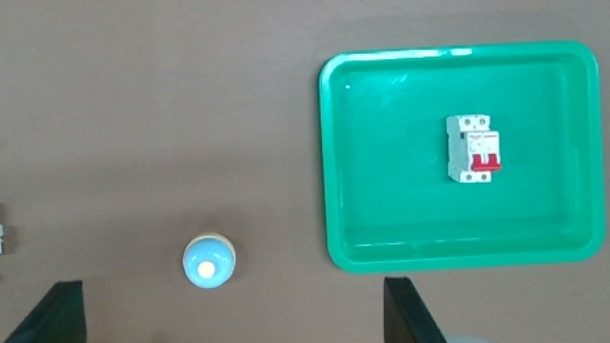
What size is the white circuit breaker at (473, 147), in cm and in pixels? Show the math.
Physical size ≈ 7.7 cm
Opposite edges: (472, 114), (475, 181)
Apparent size = √((475 - 472)² + (181 - 114)²) = 67 px
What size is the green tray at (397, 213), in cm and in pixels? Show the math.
Physical size ≈ 33.4 cm
Opposite edges: (324, 164), (601, 149)
Apparent size = √((601 - 324)² + (164 - 149)²) = 277 px
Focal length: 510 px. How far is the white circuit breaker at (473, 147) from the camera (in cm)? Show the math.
Distance = focal length · physical size / apparent size = 510 · 7.7 / 67 = 58.6 cm
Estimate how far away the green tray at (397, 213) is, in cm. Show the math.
Distance = focal length · physical size / apparent size = 510 · 33.4 / 277 = 61.5 cm
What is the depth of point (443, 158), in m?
0.63
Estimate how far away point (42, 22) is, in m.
0.63
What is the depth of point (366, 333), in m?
0.64
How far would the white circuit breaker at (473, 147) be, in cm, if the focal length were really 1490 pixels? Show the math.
Distance = focal length · physical size / apparent size = 1490 · 7.7 / 67 = 171.2 cm
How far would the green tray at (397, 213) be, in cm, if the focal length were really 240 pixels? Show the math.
Distance = focal length · physical size / apparent size = 240 · 33.4 / 277 = 28.9 cm
